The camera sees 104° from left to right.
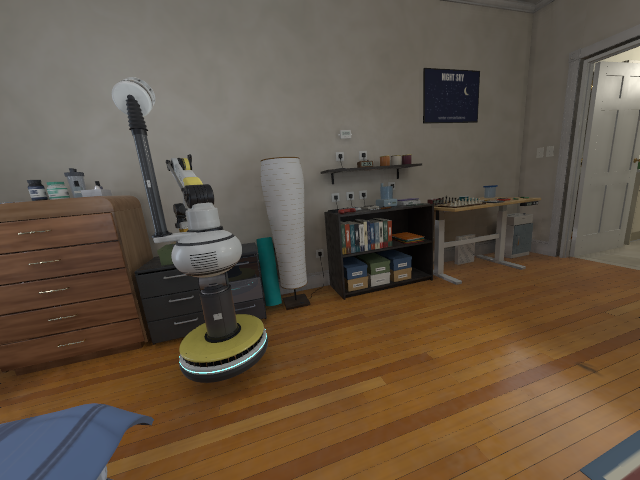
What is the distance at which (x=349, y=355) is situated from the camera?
5.052ft

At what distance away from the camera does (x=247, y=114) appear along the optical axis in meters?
2.143

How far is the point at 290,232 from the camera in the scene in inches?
79.87

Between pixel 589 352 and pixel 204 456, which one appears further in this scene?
pixel 589 352

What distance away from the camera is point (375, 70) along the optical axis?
7.856ft

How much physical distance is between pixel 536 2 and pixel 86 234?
4.724 meters

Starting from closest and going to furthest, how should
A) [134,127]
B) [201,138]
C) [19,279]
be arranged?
[134,127], [19,279], [201,138]

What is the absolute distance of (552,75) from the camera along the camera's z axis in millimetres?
2707

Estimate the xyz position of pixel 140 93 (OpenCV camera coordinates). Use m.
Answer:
(-0.781, -0.637, 1.084)

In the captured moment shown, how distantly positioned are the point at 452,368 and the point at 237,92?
2513mm

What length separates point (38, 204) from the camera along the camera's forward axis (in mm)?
1480

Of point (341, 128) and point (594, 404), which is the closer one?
point (594, 404)

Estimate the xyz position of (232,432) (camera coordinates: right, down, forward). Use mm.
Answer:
(-389, 856, 1108)

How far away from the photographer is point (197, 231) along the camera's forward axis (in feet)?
4.051

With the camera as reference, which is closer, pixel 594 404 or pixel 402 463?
pixel 402 463

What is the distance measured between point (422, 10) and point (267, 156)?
2092 mm

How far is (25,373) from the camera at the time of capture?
1623 mm

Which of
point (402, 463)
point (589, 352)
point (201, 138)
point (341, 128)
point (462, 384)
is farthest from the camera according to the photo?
point (341, 128)

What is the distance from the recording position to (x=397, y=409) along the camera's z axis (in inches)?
45.32

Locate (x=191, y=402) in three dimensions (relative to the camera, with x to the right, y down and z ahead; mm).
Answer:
(-665, 841, 1289)

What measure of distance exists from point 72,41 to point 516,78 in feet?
13.763

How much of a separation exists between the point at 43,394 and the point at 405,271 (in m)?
2.696

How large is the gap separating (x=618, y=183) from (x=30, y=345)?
5.497 metres
